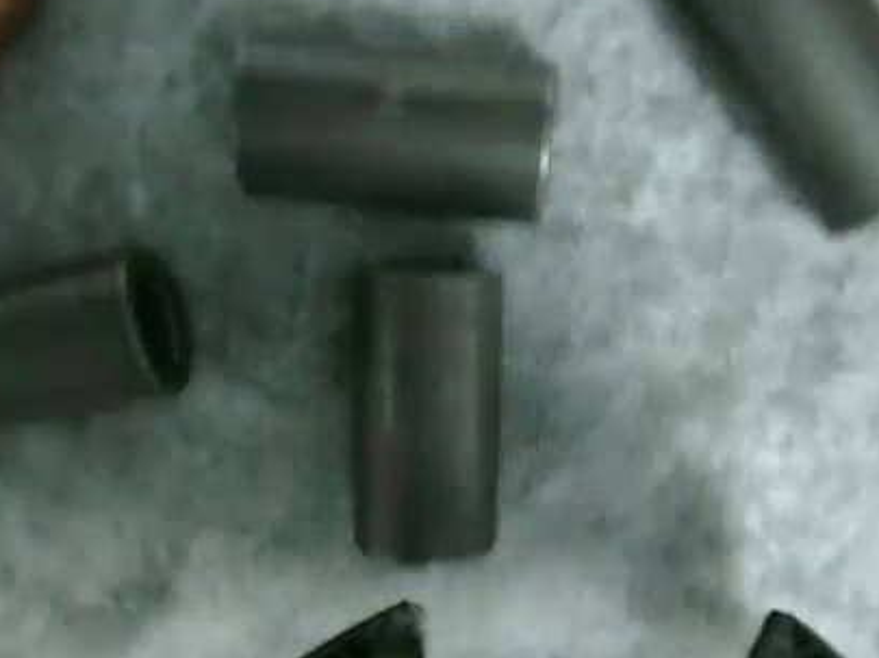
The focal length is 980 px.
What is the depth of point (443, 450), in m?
0.117
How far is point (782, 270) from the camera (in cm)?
12.0
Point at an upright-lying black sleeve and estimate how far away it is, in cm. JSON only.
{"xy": [428, 411], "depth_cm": 11.6}
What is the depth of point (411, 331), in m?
0.113
